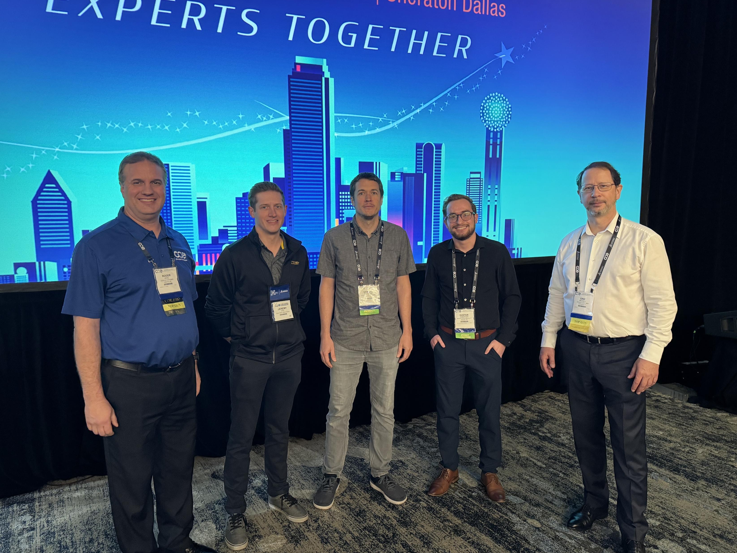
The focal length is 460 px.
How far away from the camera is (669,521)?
2.29 metres

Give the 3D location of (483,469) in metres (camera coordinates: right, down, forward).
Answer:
(0.64, 1.08, 2.57)

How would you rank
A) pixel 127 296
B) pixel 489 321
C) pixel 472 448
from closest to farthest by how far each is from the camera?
pixel 127 296, pixel 489 321, pixel 472 448

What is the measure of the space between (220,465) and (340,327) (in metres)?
1.37

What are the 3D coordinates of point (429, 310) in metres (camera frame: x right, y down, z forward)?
(0.34, 0.19, 2.60)

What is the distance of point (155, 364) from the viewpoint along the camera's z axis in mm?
1747

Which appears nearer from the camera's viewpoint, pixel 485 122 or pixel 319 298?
pixel 319 298

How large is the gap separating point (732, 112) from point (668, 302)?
382cm

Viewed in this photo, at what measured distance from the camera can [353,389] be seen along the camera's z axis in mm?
2433

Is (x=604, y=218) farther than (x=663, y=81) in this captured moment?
No

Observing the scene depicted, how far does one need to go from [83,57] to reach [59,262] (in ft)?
3.74

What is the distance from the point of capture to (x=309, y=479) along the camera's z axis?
2.74 metres

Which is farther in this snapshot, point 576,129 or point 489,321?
point 576,129

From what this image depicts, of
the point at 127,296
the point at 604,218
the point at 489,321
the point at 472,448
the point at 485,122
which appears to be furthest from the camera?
the point at 485,122

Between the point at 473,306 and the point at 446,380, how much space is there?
0.43 meters

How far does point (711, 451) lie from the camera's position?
3060mm

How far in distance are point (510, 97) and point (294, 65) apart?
6.01 ft

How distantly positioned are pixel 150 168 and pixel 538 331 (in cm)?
358

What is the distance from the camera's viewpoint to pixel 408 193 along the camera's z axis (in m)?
3.49

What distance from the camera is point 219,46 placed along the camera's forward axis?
9.28 ft

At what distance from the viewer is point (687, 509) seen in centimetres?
239

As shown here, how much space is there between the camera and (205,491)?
8.61 ft

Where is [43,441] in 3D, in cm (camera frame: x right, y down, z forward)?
(-190, 97, 269)
